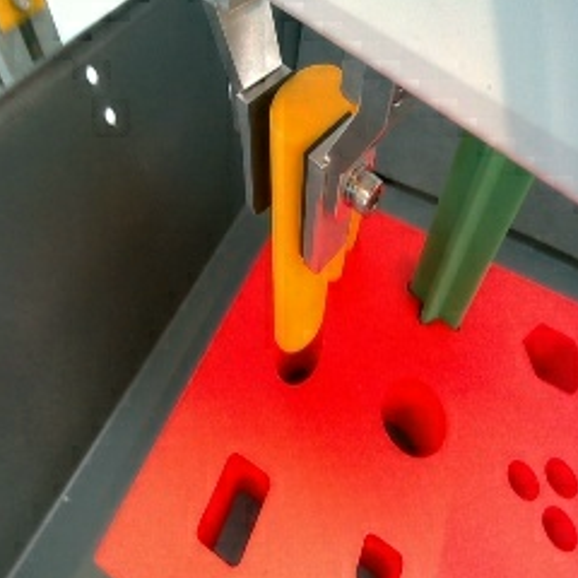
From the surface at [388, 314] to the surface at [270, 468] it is 10.4 cm.
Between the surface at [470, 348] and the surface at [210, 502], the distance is 16.4 cm.
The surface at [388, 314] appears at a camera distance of 23.9 cm.
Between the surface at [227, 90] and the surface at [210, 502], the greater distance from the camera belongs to the surface at [227, 90].
